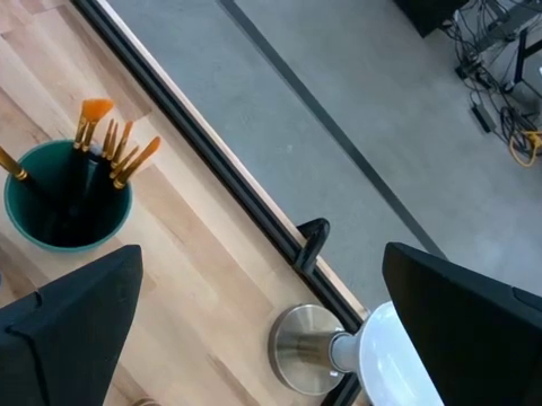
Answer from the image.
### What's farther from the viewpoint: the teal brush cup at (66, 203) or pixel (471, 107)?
Pixel (471, 107).

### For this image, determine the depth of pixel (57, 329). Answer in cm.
Approximately 6.2 cm.

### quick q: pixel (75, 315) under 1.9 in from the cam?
No.

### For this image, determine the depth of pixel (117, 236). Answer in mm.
Approximately 382 mm.

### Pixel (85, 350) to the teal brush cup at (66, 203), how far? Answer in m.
Approximately 0.272 m.

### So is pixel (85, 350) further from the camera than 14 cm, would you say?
No.

